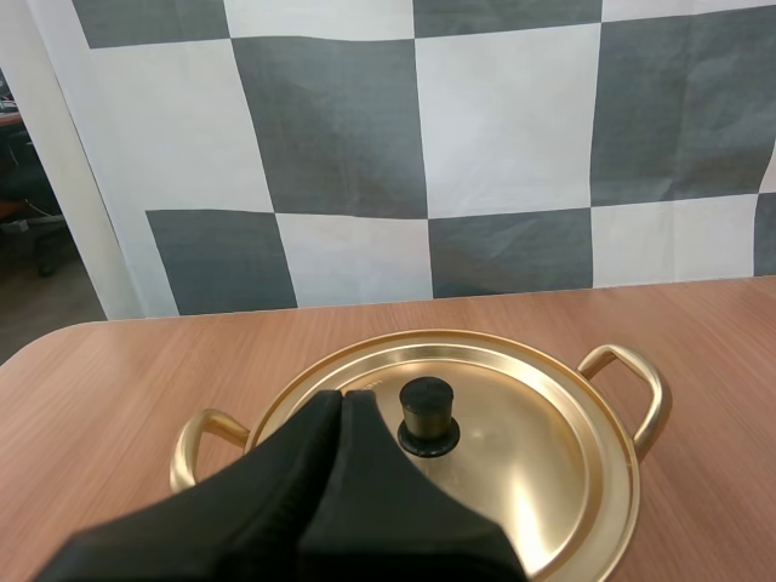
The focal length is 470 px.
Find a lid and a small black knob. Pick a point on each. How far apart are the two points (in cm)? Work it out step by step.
Lid: at (540, 460), depth ≈ 20.5 cm
Small black knob: at (429, 433), depth ≈ 20.0 cm
Offset in the image plane ≈ 5.0 cm
Depth offset = 20.5 − 20.0 = 0.5 cm
Straight-line distance = √(offset in the image plane² + depth offset²) = √(5.0² + 0.5²) = 5.0 cm
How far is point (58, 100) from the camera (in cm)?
45.5
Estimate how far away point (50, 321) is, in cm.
204.1
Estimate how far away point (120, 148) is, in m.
0.475
